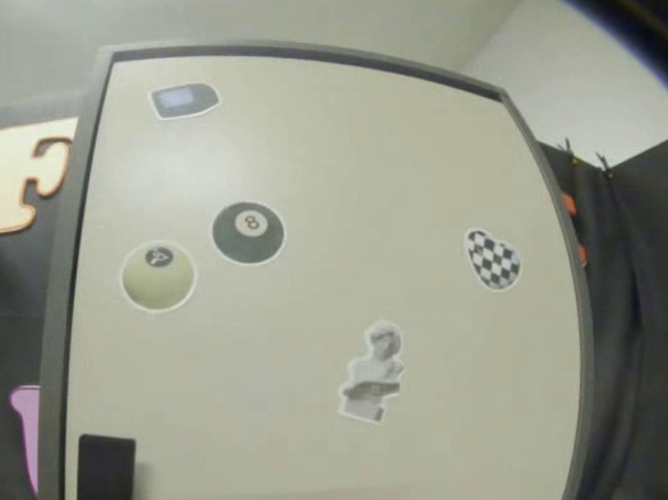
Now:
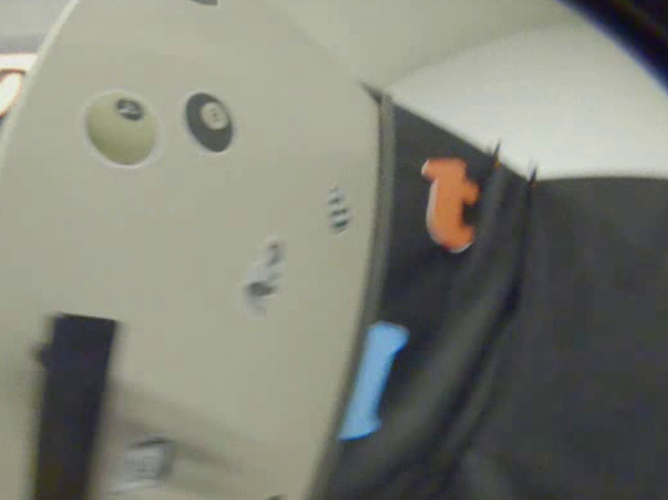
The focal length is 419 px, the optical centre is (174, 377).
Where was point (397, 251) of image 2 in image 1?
hidden
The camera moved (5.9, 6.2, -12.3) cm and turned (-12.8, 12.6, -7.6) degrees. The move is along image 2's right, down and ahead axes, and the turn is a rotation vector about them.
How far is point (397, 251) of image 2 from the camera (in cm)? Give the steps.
Match in image 1: hidden, so can't triangulate
Estimated depth ≈ 93.6 cm
